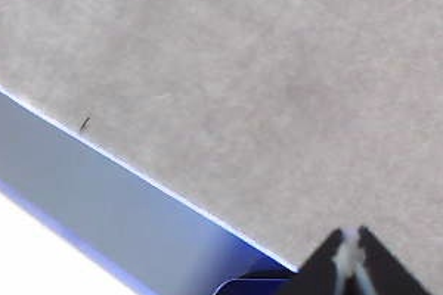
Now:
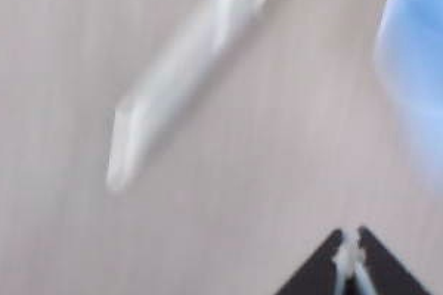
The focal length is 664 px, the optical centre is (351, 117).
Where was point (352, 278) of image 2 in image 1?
on the gripper
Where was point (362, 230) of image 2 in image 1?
on the gripper
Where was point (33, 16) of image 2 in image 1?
out of view
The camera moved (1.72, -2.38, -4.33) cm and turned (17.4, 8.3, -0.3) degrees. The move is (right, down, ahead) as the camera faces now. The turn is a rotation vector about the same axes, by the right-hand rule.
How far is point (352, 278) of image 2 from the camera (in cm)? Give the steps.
In image 1: it moves with the camera, so can't triangulate
Depth by eye ~ 11.2 cm
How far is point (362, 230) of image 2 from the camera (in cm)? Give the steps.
In image 1: it moves with the camera, so can't triangulate
Depth by eye ~ 13.6 cm
